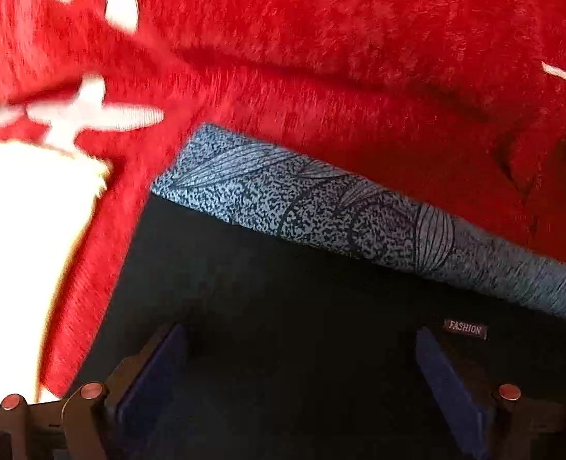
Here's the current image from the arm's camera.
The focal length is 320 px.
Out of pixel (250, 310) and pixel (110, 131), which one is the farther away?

Pixel (110, 131).

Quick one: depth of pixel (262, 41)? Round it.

6 inches.

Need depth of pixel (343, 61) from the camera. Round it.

6 inches.

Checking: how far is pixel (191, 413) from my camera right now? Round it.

4 inches.

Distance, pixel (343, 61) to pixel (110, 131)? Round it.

6 inches.

